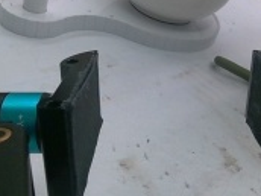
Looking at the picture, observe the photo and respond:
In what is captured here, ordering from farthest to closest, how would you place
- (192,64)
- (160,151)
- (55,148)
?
(192,64), (160,151), (55,148)

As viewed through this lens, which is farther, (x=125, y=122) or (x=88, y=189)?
(x=125, y=122)

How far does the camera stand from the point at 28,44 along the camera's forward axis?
267 millimetres

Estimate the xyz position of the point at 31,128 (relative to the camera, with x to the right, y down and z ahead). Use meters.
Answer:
(-0.024, 0.007, 0.083)

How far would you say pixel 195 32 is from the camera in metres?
0.35

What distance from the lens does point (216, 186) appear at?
209 mm

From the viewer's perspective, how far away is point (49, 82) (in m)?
0.24

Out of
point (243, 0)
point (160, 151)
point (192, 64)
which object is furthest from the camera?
point (243, 0)

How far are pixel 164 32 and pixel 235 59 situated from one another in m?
0.09

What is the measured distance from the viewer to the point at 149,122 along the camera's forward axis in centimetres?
23.7

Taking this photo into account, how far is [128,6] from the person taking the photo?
34.7 centimetres

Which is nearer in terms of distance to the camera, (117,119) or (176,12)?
(117,119)

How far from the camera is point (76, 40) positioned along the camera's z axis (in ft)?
0.96

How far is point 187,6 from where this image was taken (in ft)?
1.02

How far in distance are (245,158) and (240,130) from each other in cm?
3.1

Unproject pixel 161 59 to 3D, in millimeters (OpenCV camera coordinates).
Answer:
(30, -36, 309)

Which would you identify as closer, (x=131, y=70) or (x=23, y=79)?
(x=23, y=79)

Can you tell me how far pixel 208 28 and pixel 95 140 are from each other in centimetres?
29.9

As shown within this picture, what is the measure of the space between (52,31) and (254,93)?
0.696 feet

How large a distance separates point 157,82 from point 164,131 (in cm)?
5.6

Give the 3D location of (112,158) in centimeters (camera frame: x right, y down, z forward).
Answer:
(-1.0, 3.6, 20.3)

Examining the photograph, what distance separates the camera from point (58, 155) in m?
0.08

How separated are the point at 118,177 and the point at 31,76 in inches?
3.92
